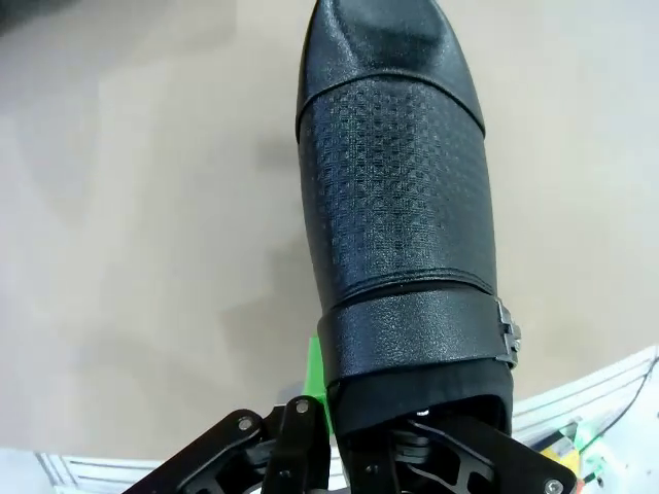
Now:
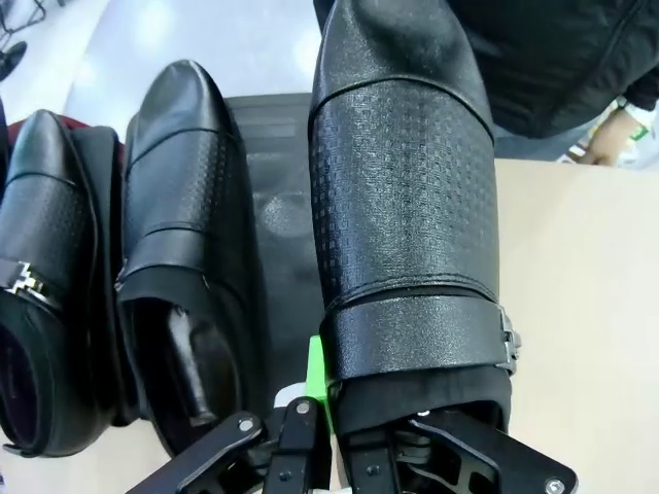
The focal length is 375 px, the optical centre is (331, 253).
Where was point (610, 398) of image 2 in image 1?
[581, 18]
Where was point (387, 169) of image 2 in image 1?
moved
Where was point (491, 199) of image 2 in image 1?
moved
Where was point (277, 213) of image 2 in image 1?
out of view
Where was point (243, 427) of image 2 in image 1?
on the gripper
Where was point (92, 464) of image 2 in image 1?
out of view
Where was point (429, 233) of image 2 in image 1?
moved
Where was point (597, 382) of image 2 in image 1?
out of view
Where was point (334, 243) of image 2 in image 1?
moved
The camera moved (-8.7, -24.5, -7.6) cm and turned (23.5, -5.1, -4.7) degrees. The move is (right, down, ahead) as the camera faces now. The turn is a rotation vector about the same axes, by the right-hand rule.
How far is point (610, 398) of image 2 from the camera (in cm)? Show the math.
In image 1: (581, 18)
Lens distortion: too large to triangulate
Estimated depth ≈ 32.1 cm
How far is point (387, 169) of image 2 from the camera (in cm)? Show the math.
In image 1: it moved, so can't triangulate
Estimated depth ≈ 11.5 cm
